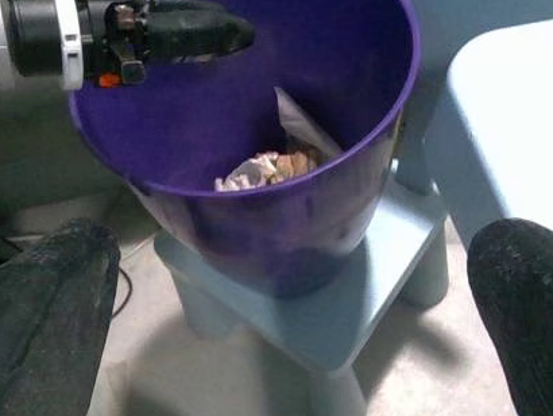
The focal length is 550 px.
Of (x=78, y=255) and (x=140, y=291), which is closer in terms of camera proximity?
(x=78, y=255)

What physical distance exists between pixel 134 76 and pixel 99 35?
28mm

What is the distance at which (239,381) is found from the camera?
33.94 inches

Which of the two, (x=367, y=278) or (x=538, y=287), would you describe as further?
(x=367, y=278)

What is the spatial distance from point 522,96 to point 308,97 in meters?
0.441

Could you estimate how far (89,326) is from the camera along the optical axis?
85 mm

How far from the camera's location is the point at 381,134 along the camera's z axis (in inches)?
14.30

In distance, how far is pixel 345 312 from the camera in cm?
61.7

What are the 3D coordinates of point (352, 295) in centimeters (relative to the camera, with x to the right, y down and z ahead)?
(8.6, 10.0, 62.6)

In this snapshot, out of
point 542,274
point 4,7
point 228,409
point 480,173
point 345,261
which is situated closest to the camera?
point 542,274

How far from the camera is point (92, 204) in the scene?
3.453 ft

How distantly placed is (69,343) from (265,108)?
58.3 cm

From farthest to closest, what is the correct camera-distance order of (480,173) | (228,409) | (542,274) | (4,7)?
(228,409)
(4,7)
(480,173)
(542,274)

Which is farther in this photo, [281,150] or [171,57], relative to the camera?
[281,150]

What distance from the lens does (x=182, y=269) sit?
2.247 feet

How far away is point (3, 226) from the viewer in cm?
105.1

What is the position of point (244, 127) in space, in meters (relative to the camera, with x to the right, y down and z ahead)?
(-0.039, -0.095, 0.652)

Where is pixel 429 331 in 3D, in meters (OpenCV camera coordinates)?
(0.238, 0.193, 0.859)

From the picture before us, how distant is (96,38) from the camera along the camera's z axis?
0.302 meters

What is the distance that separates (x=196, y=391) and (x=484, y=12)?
2.211ft

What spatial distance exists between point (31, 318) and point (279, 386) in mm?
830

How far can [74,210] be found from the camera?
105.0cm

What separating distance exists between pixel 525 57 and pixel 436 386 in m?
0.715
